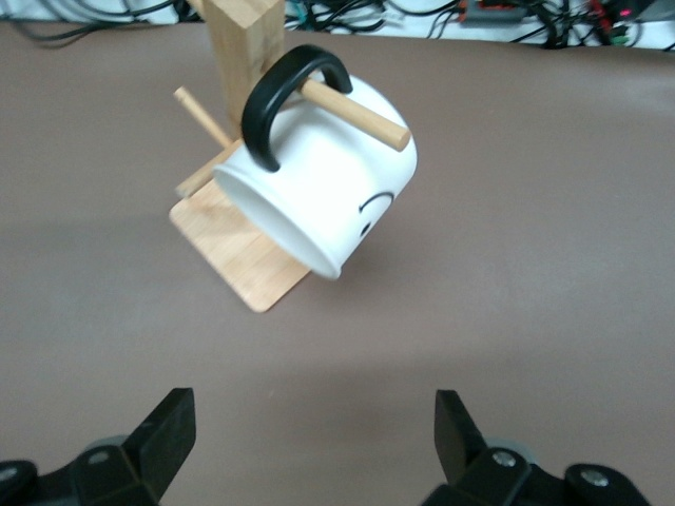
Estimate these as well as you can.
est. distance the surface at (235, 71) to the surface at (431, 342):
0.387 m
the surface at (235, 71) distance from viewpoint:
0.201 m
line length the surface at (153, 24) to the surface at (119, 141):
0.166 m
the surface at (539, 404) camera range:
0.498 m
the surface at (153, 24) observed depth:
0.520 m
nearer the camera, the surface at (431, 342) or the surface at (289, 70):
the surface at (289, 70)
